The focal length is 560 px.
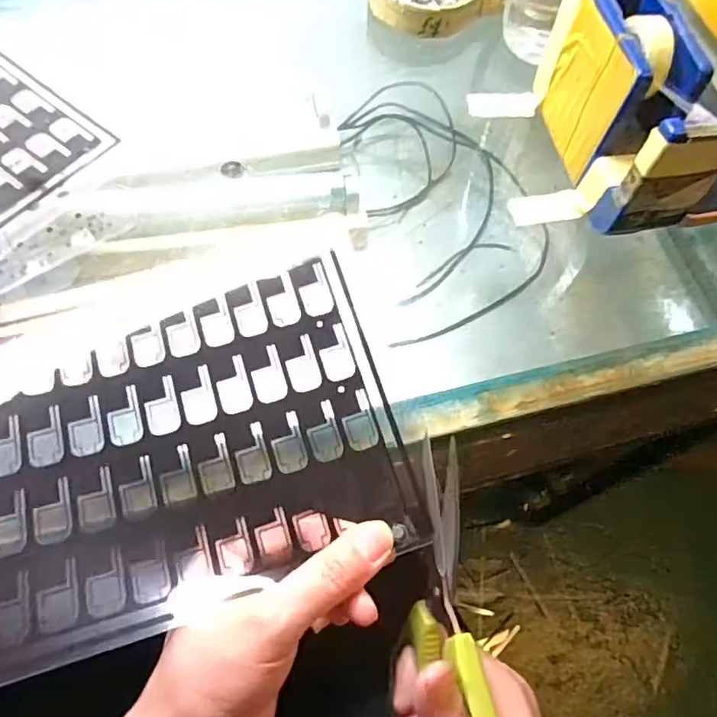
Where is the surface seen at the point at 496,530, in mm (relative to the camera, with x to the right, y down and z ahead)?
(249, 310, 992)

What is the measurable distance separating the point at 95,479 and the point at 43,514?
0.90 inches

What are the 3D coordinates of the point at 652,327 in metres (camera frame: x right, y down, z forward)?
(0.267, -0.028, 0.503)

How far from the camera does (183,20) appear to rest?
0.72 meters

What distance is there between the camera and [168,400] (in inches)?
10.34

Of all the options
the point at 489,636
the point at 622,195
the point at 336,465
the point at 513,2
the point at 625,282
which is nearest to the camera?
the point at 336,465

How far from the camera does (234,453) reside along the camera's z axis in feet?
0.83

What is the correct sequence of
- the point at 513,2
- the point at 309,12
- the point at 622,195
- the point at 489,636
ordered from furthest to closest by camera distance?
1. the point at 489,636
2. the point at 309,12
3. the point at 513,2
4. the point at 622,195

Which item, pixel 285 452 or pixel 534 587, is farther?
pixel 534 587

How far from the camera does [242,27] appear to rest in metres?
0.75

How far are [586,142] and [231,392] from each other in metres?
0.25

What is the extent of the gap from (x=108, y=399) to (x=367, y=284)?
28.3 cm

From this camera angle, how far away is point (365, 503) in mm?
245

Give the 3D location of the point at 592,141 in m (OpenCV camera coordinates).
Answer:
(0.135, -0.124, 0.324)

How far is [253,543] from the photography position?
0.24 m

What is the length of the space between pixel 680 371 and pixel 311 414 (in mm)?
205

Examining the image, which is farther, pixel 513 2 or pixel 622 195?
pixel 513 2

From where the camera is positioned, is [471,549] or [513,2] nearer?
[513,2]

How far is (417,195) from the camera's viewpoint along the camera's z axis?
569mm

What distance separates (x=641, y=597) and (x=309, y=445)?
0.97 m

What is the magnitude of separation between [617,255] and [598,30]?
27.8cm

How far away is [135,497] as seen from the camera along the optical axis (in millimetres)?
242

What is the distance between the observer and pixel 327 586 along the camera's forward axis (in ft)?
0.71
